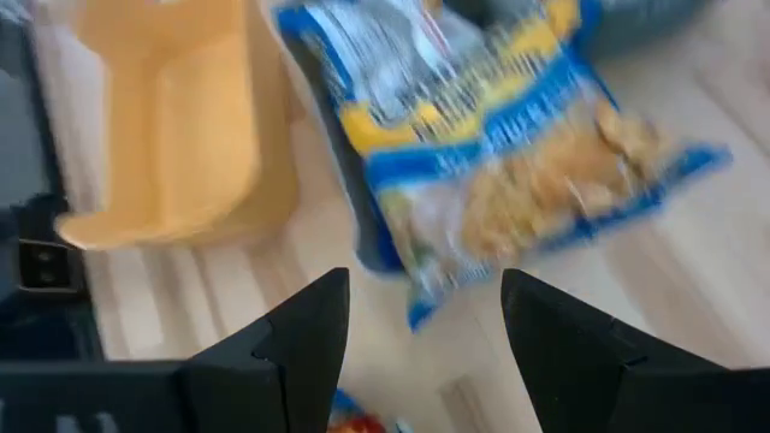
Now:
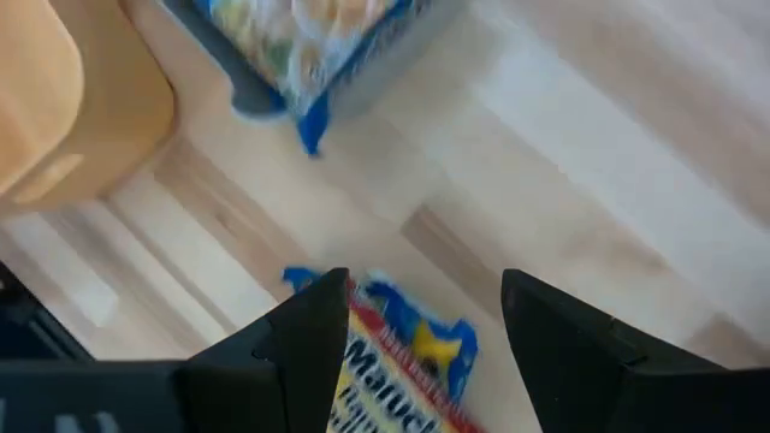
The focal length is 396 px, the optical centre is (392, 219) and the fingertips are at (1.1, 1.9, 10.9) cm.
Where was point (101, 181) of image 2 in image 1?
[206, 242]
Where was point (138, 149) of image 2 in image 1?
[248, 225]
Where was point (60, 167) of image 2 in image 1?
[182, 235]
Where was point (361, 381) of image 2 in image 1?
out of view
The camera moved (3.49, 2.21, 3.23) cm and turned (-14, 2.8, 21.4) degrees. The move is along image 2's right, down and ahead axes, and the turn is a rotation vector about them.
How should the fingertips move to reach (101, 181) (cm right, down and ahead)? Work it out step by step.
Same point in image 1: (206, 242)
Lens distortion: small
Without the rotation = (206, 242) rotated by (14, -2.8, -21.4) degrees = (187, 218)
Disparity in x = 187 - 101 = 86 px
Pixels from centre = 187 - 392 = -205 px
Depth = (focal length × move right - pixels from centre × move ahead) / disparity = (396 × 3.49 - (-205) × 3.23) / 86 = (1382.04 - (-662.15)) / 86 = 2044.19 / 86 = 23.8 cm
Right of the camera ≈ -17.8 cm
Down from the camera ≈ -2.3 cm
From the fingertips = (right, down, depth) - fingertips = (-17.8, -2.3, 23.8) - (1.1, 1.9, 10.9) = (-18.9, -4.2, 12.9) cm
Between the fingers? no
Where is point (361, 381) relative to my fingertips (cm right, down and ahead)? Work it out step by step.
Same point in image 1: out of view, so can't triangulate
Depth by eye ≈ 18.5 cm
Right of the camera = (x - centre x) × depth / focal length = (361 - 392) × 18.5 / 396 = -1.4 cm
Down from the camera = (y - centre y) × depth / focal length = (381 - 219) × 18.5 / 396 = 7.6 cm
From the fingertips = (right, down, depth) - fingertips = (-1.4, 7.6, 18.5) - (1.1, 1.9, 10.9) = (-2.5, 5.7, 7.6) cm
Between the fingers? no
